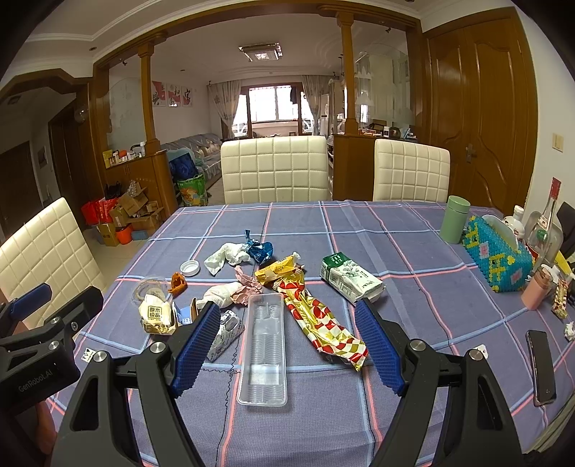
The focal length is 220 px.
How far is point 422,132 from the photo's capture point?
1.683m

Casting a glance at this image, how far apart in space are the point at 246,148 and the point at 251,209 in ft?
0.851

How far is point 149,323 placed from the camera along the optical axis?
0.850 ft

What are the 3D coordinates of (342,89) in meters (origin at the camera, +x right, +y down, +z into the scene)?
(1.189, -3.342, 3.803)

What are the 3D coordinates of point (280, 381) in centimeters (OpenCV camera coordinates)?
(-0.9, 16.4, 22.8)

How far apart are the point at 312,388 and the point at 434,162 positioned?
3.172 feet

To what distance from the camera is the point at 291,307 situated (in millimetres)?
311

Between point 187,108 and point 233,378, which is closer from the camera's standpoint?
point 233,378

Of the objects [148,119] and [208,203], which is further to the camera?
[208,203]

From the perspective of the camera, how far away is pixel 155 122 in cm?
280.0

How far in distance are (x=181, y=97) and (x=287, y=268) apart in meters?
4.880

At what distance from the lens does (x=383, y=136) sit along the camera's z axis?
1830 mm

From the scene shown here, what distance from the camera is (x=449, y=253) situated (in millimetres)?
422

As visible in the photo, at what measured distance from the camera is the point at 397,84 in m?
1.818

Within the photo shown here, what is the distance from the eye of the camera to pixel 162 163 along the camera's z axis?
1990 millimetres

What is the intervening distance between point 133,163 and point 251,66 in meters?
3.790

